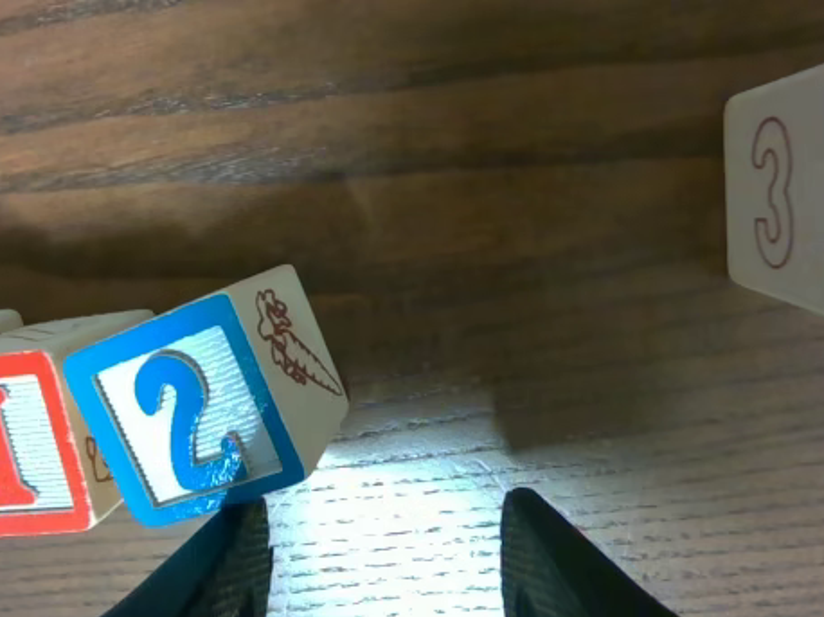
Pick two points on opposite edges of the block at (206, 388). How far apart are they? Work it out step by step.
Actual size ≈ 2.9 cm
Edge pixels: (175, 311), (252, 499)
Apparent size = √((252 - 175)² + (499 - 311)²) = 203 px
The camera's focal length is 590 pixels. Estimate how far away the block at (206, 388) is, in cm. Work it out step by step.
Depth = focal length × actual size / apparent size = 590 × 2.9 / 203 = 8.4 cm
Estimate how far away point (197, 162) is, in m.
0.106
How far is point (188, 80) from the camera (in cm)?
10.3
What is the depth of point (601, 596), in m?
0.061
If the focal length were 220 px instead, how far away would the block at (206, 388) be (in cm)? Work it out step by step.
Depth = focal length × actual size / apparent size = 220 × 2.9 / 203 = 3.1 cm
